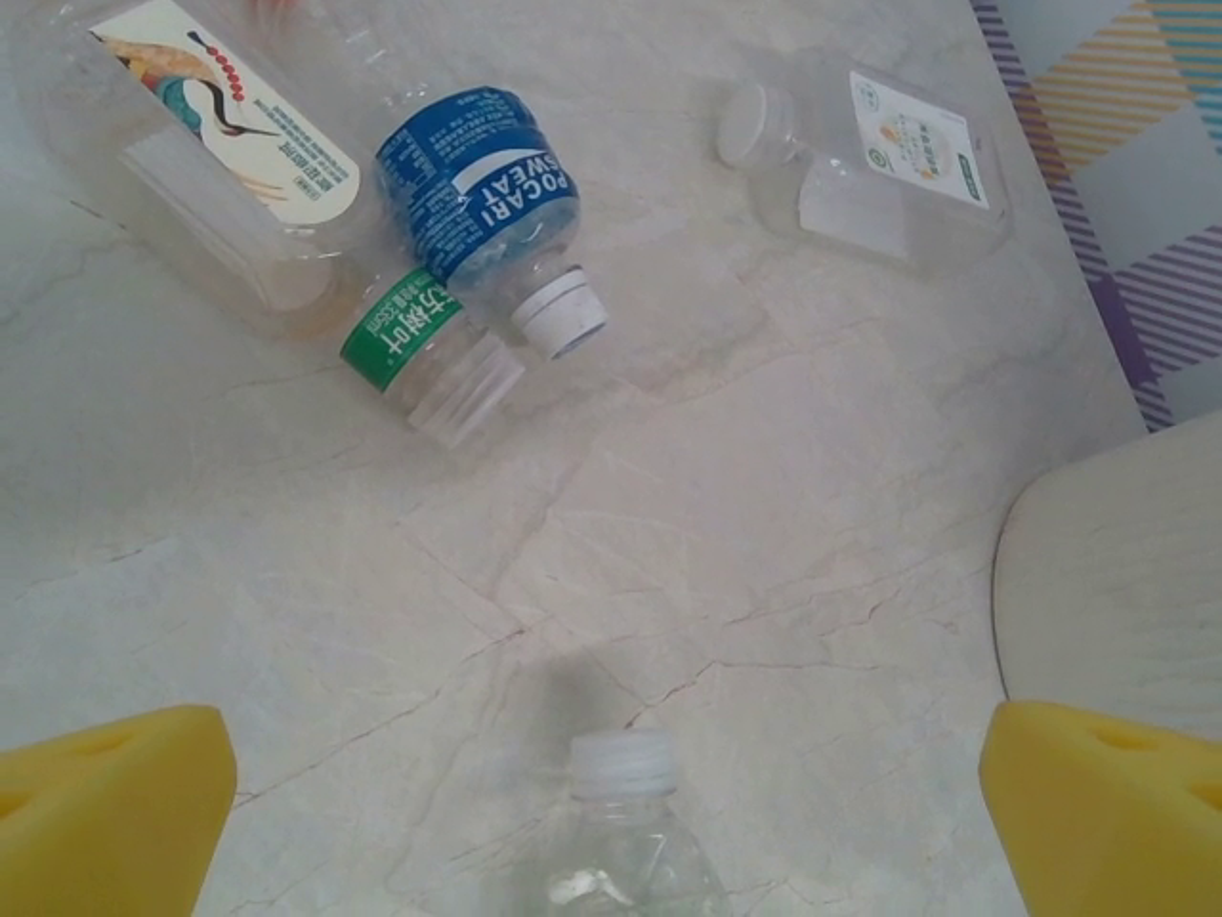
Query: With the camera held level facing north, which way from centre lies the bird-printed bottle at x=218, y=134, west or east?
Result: west
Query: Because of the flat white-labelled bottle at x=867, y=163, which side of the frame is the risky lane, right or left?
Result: right
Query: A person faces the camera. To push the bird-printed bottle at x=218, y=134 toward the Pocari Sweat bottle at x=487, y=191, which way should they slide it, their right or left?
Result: left
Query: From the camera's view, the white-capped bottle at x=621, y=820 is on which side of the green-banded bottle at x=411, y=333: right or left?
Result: right
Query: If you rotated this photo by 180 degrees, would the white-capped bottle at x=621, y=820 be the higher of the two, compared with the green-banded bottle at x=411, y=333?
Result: yes
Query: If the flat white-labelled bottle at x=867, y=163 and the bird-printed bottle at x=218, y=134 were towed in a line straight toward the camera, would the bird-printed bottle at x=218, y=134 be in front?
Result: yes
